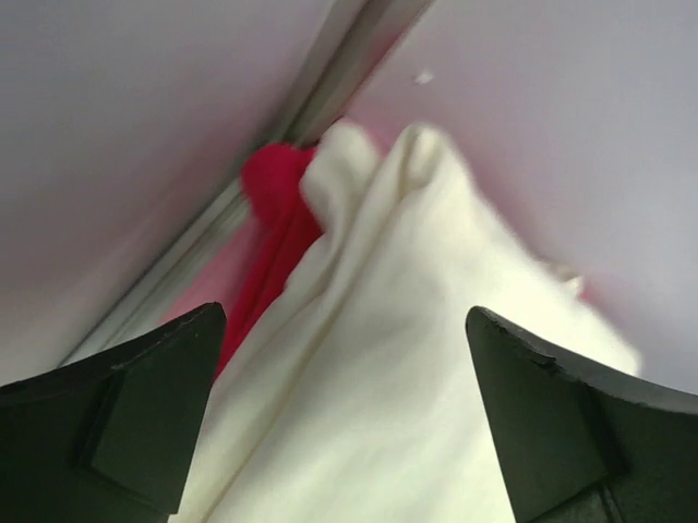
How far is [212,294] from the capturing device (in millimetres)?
243

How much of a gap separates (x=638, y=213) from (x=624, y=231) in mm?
17

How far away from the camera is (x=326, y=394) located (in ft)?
0.557

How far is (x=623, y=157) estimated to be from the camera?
188mm

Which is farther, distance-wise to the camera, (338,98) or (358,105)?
(358,105)

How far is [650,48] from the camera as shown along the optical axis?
14.8 cm

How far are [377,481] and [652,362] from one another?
24.6 centimetres

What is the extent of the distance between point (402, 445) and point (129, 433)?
121 millimetres

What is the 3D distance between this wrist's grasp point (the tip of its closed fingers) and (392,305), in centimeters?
3.7

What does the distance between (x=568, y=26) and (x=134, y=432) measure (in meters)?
0.191

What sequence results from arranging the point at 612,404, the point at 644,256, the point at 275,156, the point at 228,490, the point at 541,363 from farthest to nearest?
the point at 644,256 > the point at 275,156 > the point at 228,490 > the point at 541,363 > the point at 612,404

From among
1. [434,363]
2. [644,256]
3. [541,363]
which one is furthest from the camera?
[644,256]

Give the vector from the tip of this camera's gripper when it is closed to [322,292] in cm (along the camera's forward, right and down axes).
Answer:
(2.9, -1.0, -0.8)

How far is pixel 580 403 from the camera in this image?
79 millimetres

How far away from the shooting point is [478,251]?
0.639 ft

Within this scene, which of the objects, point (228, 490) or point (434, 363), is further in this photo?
point (434, 363)

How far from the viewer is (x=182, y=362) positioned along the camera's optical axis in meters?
0.115

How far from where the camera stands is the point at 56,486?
0.223 feet

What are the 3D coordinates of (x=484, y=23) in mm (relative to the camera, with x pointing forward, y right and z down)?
(174, 55, -100)

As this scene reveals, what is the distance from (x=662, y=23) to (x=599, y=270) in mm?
153

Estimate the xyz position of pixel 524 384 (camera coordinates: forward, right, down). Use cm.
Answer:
(10.5, 4.3, 2.9)

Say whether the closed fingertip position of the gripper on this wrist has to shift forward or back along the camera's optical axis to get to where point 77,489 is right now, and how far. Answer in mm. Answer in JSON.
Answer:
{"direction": "back", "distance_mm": 76}

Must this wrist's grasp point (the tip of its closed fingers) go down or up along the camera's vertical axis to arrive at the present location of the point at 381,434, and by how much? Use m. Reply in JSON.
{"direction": "down", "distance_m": 0.051}

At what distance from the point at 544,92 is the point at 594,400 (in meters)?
0.154

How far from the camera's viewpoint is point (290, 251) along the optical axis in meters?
0.193

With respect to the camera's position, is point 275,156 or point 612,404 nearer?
point 612,404

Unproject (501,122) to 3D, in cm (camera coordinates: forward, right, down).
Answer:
(21.0, 7.5, -7.1)
